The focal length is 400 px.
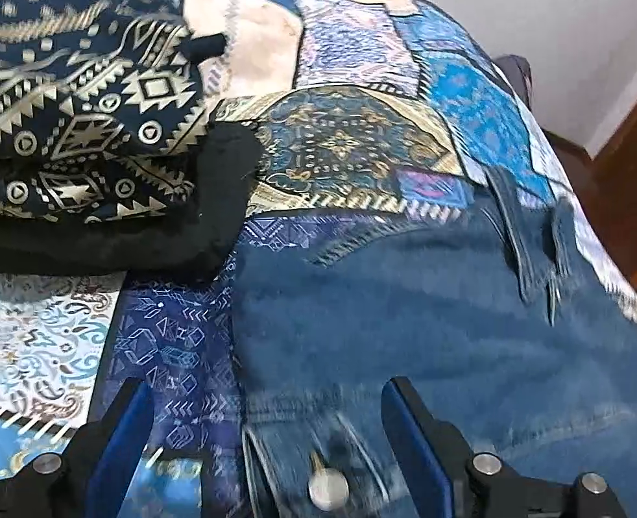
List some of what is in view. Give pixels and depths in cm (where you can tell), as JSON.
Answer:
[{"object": "patchwork bedspread", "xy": [371, 78]}, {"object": "folded navy patterned garment", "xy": [40, 111], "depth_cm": 14.0}, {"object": "blue denim jacket", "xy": [449, 338], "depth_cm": 23.4}]

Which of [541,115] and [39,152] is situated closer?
[39,152]

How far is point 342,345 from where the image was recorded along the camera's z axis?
0.208m

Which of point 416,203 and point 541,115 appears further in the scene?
point 541,115

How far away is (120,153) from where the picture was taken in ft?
0.575

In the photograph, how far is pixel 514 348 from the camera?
24.4 cm

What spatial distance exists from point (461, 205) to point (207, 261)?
0.205m

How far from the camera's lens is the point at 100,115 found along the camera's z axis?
15.4 centimetres

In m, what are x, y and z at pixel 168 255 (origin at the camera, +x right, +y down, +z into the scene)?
(-0.091, -0.003, 0.231)

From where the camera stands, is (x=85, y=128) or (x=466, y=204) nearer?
(x=85, y=128)

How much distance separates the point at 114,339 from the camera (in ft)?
0.723

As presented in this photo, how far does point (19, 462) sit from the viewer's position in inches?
5.53

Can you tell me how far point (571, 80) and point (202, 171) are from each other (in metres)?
1.941

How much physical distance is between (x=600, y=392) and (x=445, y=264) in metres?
0.166

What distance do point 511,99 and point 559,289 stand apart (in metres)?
0.409

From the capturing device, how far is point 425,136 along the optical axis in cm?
36.0

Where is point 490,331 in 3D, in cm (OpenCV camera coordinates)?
(11.7, 4.7, 24.9)

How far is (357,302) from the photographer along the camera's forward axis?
23.2 cm
